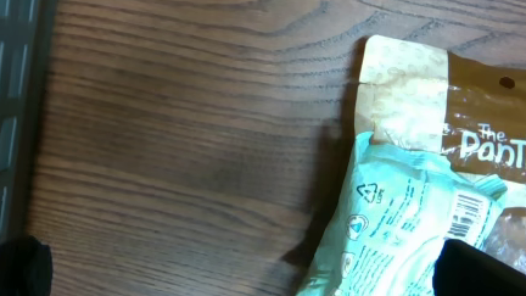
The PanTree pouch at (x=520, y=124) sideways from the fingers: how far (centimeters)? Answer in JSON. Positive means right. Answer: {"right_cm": 14.4}
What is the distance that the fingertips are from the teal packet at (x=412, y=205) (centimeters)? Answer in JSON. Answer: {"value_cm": 11.8}
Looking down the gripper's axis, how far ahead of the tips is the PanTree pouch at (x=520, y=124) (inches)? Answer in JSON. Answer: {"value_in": 4.1}
